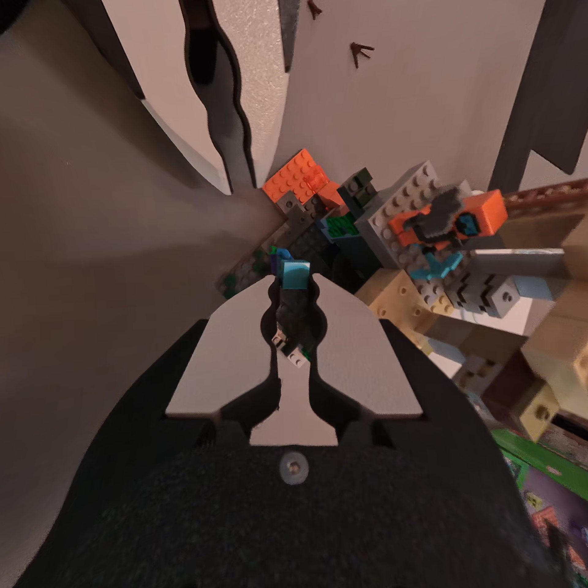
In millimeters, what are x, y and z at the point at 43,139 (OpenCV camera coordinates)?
(-152, -94, 150)

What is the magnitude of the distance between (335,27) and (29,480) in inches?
16.02

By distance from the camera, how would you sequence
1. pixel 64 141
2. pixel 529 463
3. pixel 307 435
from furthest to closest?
pixel 529 463 > pixel 307 435 > pixel 64 141

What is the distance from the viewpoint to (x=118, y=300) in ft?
0.58

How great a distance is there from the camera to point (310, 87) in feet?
0.64

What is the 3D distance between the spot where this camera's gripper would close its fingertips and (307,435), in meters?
0.18

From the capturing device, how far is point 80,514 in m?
0.05

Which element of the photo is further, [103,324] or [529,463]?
[529,463]

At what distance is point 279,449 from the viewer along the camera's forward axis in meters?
0.05

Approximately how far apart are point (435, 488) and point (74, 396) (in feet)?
0.74

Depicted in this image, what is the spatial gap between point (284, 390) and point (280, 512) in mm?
192

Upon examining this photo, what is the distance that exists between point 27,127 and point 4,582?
12.31 inches

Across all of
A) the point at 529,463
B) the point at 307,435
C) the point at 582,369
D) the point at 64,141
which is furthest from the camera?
the point at 529,463

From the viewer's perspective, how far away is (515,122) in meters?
0.27

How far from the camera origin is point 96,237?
166 mm

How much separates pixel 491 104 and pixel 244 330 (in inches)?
13.69

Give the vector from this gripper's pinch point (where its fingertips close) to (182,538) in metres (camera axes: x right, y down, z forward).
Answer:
(-0.019, 0.049, -0.103)

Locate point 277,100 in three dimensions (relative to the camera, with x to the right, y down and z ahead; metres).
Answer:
(-0.008, -0.095, 0.121)

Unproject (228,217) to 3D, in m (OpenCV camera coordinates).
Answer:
(-0.051, -0.059, 0.191)

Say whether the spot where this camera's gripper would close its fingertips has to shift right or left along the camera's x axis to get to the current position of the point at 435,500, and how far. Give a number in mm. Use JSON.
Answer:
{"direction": "right", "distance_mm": 26}

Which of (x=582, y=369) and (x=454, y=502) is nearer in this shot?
(x=454, y=502)

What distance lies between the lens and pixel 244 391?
2.68 inches

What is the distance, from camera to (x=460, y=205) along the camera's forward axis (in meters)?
0.08

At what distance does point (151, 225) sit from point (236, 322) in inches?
5.08

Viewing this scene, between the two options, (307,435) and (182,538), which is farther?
(307,435)

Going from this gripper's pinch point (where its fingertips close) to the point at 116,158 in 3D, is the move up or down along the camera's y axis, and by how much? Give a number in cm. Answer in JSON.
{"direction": "up", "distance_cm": 8.1}

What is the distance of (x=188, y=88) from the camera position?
0.11m
